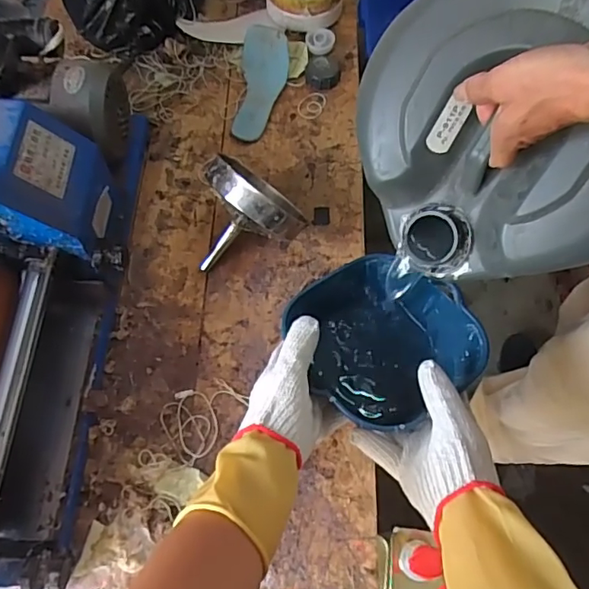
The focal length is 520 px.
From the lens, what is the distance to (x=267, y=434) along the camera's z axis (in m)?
0.46

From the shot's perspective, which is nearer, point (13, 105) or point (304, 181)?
point (13, 105)

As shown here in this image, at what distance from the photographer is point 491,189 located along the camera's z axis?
51.3 cm

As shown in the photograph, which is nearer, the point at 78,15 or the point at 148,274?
the point at 148,274

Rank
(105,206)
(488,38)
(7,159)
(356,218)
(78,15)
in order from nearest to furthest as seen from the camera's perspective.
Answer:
1. (488,38)
2. (7,159)
3. (105,206)
4. (356,218)
5. (78,15)

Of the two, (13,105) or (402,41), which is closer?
(402,41)

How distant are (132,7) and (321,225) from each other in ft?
1.66

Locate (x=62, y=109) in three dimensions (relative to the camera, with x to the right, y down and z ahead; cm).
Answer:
(-30.0, -24.0, 67.4)

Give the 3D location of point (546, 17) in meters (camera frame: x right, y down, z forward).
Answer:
(0.211, -0.232, 0.437)

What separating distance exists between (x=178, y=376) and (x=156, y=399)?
0.132 ft

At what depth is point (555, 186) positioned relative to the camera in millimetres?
450

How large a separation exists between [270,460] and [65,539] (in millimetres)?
312

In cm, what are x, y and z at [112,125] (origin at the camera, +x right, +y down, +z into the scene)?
(-25.2, -23.4, 72.0)

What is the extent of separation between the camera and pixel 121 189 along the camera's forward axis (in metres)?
0.76

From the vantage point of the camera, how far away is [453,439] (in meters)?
0.45

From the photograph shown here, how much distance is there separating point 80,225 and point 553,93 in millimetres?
504

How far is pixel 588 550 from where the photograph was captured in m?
1.22

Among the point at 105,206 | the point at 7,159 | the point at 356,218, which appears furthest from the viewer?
the point at 356,218

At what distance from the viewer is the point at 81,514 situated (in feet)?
1.98

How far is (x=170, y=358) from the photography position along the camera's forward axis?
0.70 metres

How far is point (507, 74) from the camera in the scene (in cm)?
38.6

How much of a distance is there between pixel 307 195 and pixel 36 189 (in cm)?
39.1

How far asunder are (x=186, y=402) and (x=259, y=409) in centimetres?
23.0
